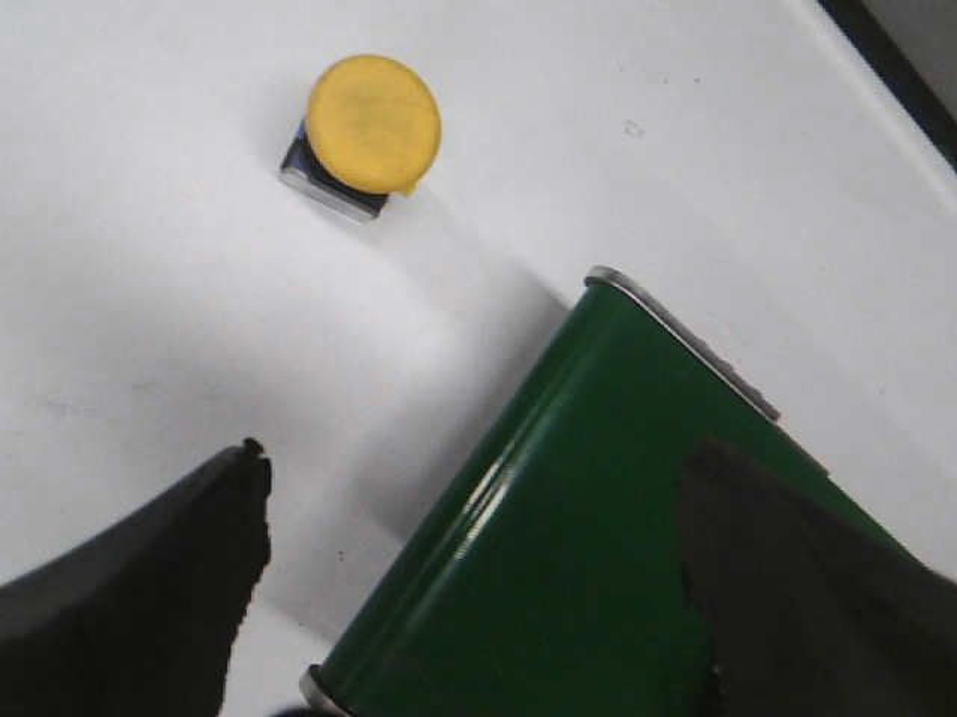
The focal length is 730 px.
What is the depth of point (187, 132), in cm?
26.0
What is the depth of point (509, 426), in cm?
23.2
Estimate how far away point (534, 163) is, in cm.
30.1
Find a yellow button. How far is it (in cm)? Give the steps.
Location: (374, 126)
Opposite edges: (373, 56), (373, 191)
Apparent size = 191 - 56 = 135 px
Physical size ≈ 3.8 cm
Depth = focal length × physical size / apparent size = 730 × 3.8 / 135 = 20.5 cm
